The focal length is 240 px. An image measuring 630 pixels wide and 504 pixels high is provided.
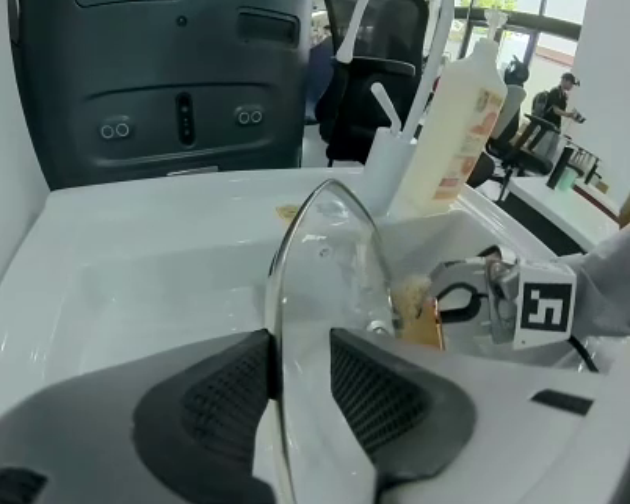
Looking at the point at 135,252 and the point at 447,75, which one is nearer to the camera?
the point at 135,252

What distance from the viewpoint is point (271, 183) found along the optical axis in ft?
1.018

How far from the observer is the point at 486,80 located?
0.742 ft

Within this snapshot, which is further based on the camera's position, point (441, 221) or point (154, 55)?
point (441, 221)

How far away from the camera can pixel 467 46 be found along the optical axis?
11.363 ft

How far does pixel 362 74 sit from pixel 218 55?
0.340 meters

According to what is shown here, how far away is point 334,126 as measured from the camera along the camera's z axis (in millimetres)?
625

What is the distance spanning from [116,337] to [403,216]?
385mm

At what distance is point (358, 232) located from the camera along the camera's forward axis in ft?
0.997

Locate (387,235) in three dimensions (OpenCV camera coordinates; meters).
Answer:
(0.107, -0.023, 0.341)

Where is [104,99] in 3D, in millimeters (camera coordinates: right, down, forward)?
(-314, -218, 227)

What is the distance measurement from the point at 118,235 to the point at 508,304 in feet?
1.446

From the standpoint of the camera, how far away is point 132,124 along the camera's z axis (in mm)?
275

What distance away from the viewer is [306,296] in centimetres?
33.6

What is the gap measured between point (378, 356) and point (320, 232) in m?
0.207

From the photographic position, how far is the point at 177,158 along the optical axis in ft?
1.164

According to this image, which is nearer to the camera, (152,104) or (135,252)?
(135,252)

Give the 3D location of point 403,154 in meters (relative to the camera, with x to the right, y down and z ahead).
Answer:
(0.110, -0.117, 0.265)

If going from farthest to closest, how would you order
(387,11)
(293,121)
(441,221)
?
1. (387,11)
2. (293,121)
3. (441,221)

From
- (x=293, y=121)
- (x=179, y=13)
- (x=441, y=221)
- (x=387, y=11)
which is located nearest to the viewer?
(x=179, y=13)

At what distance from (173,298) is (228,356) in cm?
19.5

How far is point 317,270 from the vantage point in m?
0.319

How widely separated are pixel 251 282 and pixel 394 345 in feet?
0.697
